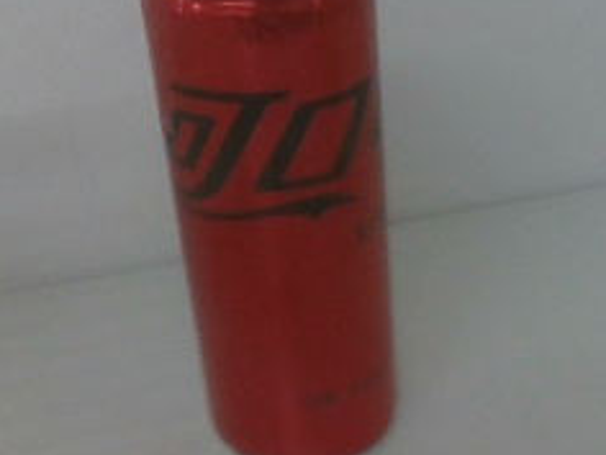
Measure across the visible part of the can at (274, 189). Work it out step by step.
Physical size ≈ 5.1 cm
Opposite edges: (176, 198), (383, 181)
Apparent size = √((383 − 176)² + (198 − 181)²) = 208 px
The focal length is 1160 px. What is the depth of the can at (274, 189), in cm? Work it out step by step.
Distance = focal length × physical size / apparent size = 1160 × 5.1 / 208 = 28.4 cm
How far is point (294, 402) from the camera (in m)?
0.319
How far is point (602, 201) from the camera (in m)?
0.452
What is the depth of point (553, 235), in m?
0.435
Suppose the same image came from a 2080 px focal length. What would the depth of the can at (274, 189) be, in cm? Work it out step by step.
Distance = focal length × physical size / apparent size = 2080 × 5.1 / 208 = 51.0 cm
